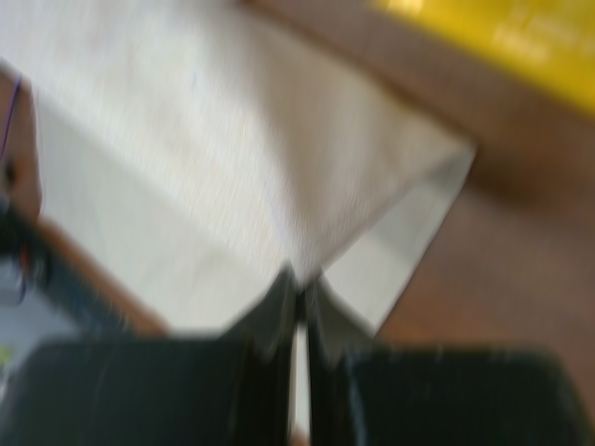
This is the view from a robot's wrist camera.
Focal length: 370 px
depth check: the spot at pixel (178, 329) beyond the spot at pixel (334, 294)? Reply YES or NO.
YES
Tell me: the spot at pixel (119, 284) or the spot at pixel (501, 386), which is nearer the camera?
spot at pixel (501, 386)
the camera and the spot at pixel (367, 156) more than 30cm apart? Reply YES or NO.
NO
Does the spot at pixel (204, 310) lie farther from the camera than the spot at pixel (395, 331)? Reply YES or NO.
YES
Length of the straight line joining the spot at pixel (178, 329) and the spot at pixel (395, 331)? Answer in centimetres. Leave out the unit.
27.6
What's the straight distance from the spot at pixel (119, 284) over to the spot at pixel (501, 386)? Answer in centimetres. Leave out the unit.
52.4
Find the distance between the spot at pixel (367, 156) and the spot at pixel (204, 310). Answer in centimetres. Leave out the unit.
28.3
